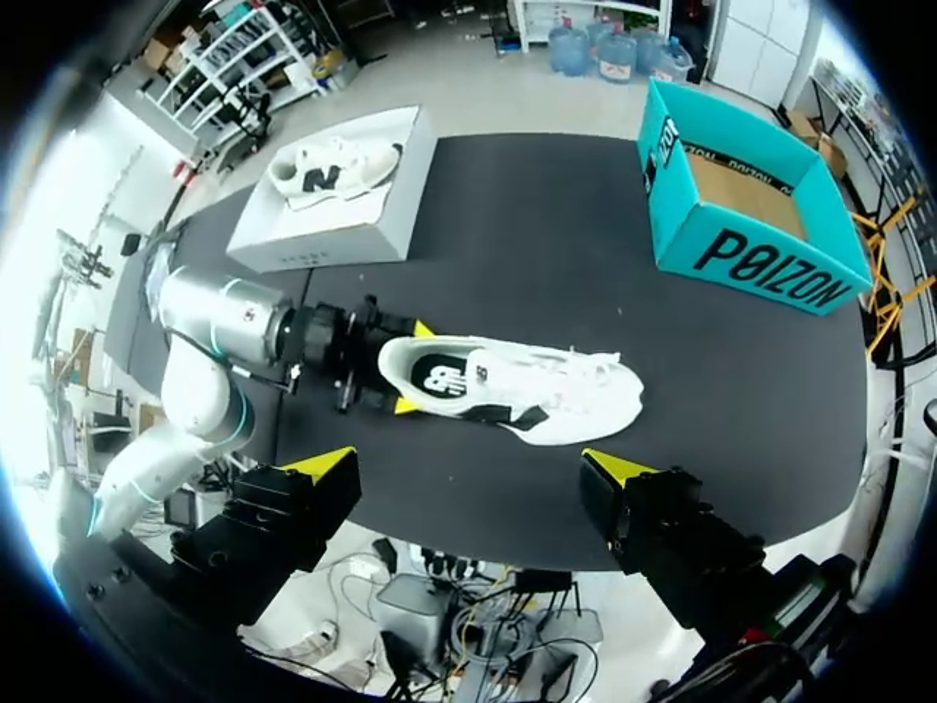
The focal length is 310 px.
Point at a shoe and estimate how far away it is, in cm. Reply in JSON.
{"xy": [554, 396], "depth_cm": 29.0}
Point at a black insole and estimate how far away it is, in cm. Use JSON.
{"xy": [437, 374], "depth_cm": 36.7}
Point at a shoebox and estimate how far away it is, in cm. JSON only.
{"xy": [366, 227], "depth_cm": 37.7}
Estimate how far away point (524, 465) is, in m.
0.36
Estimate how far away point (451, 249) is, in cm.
44.9
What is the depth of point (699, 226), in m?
0.26
